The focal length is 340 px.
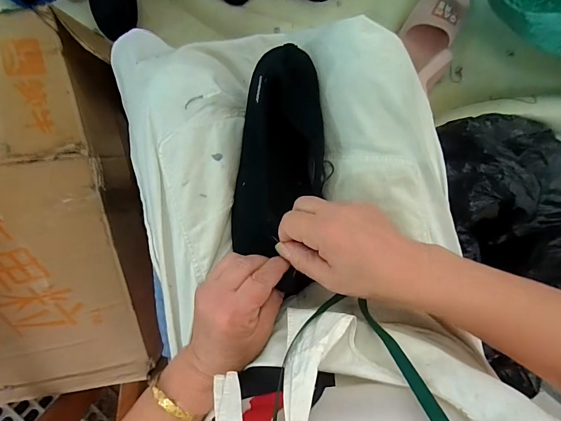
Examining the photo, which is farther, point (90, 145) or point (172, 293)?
point (90, 145)

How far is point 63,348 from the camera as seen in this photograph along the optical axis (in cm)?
52.3

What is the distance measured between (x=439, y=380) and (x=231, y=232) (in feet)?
0.736

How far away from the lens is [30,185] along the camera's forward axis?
0.479 m

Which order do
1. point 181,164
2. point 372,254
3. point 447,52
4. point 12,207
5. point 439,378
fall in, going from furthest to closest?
point 447,52 > point 12,207 > point 181,164 > point 372,254 > point 439,378

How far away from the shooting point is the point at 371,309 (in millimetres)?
335

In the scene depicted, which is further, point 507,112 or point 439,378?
point 507,112

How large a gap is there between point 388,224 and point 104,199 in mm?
422

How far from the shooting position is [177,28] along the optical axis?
2.395 feet

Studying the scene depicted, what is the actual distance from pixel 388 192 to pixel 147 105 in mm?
256

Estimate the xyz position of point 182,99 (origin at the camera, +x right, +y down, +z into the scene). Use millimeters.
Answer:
(-94, -106, 326)

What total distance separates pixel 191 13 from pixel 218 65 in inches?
18.39

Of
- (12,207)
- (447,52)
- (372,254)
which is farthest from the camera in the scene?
(447,52)

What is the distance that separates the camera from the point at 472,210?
20.93 inches

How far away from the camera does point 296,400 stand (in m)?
0.198

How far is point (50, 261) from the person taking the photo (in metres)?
0.492

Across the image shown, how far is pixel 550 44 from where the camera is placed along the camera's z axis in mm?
622

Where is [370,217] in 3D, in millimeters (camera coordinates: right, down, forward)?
(76, 6, 285)

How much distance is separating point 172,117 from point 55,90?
26.7cm

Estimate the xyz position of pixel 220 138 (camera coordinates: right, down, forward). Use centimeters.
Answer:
(-6.0, -7.1, 33.9)

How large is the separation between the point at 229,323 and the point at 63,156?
38.0 centimetres

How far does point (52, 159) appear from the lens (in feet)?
1.589
